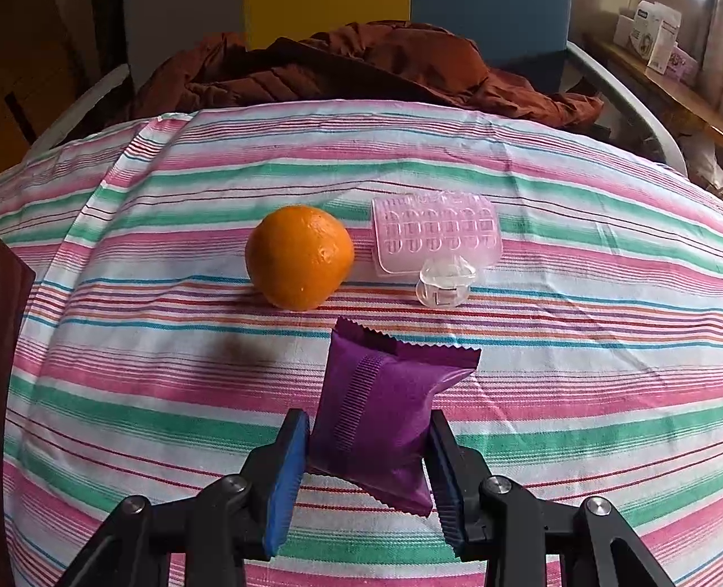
<question>Need to know if point (214,522) is further from the camera than point (477,396). Reply YES or NO.</question>
<answer>NO</answer>
<question>Let me know the depth of point (523,535).</question>
<answer>5.6 centimetres</answer>
<question>please estimate depth for point (227,400)</question>
<answer>14.7 centimetres</answer>
<question>Depth reading at point (185,452)?</question>
<answer>13.2 centimetres</answer>
